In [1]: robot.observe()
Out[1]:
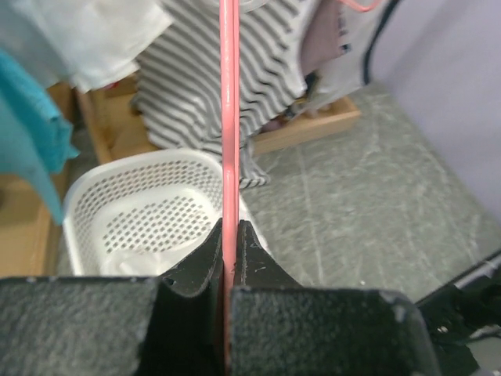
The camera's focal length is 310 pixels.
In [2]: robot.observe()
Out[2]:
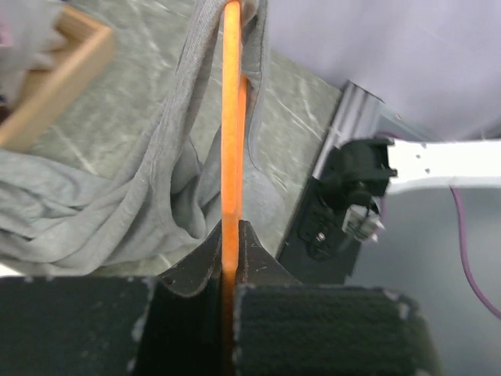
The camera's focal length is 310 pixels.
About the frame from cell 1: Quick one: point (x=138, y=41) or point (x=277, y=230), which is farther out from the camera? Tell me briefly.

It's point (x=277, y=230).

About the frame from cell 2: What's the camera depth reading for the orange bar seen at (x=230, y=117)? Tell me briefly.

Estimated at 98 mm.

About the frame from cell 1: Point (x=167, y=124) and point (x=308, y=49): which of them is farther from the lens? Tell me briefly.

point (x=167, y=124)

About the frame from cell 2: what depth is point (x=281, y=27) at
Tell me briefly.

About 636 mm.

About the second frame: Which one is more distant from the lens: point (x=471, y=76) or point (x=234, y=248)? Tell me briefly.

Point (x=471, y=76) is deeper.

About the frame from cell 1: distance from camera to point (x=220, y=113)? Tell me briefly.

It's about 486 mm away.

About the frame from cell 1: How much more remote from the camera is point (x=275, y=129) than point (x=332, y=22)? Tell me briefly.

Roughly 258 mm farther from the camera.

